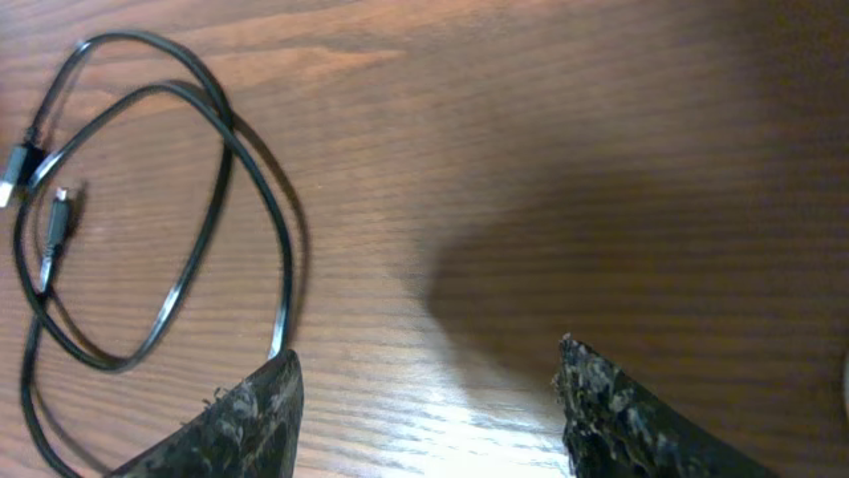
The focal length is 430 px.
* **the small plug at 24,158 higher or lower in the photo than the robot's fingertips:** Higher
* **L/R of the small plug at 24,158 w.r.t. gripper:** Left
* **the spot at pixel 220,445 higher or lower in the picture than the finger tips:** Lower
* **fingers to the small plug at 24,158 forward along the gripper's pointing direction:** 14.4 centimetres
